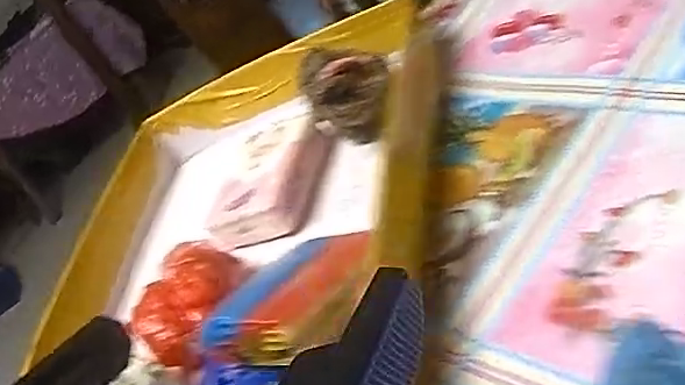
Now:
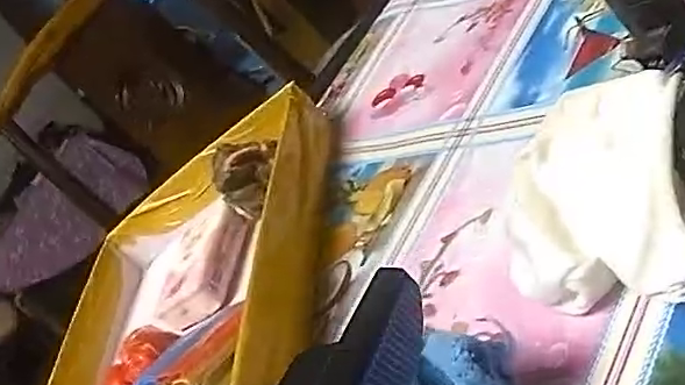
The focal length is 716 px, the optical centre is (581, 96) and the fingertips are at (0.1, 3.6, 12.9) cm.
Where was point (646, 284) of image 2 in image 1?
out of view
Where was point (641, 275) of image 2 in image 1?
out of view
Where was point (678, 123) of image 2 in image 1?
out of view
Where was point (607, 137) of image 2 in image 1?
out of view
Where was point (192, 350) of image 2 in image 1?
[288, 291]
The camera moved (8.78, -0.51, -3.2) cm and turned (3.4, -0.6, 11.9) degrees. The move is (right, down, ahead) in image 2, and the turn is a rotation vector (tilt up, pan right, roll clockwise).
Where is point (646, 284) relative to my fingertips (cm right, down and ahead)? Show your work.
Same point in image 1: out of view, so can't triangulate
Depth ≈ 20.0 cm
Right of the camera = (x − centre x) × depth / focal length = (646 − 581) × 20.0 / 716 = 1.8 cm
Down from the camera = (y − centre y) × depth / focal length = (284 − 96) × 20.0 / 716 = 5.3 cm
Offset = (right, down, depth) − fingertips = (1.8, 5.3, 20.0) − (0.1, 3.6, 12.9) = (1.7, 1.7, 7.1) cm
Would the fingertips close on that exact spot? no
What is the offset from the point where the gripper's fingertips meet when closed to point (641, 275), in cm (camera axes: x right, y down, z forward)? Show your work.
Same point in image 1: out of view, so can't triangulate
Depth ≈ 20.1 cm
Right of the camera = (x − centre x) × depth / focal length = (641 − 581) × 20.1 / 716 = 1.7 cm
Down from the camera = (y − centre y) × depth / focal length = (275 − 96) × 20.1 / 716 = 5.0 cm
Offset = (right, down, depth) − fingertips = (1.7, 5.0, 20.1) − (0.1, 3.6, 12.9) = (1.6, 1.4, 7.2) cm
Would the fingertips close on that exact spot? no
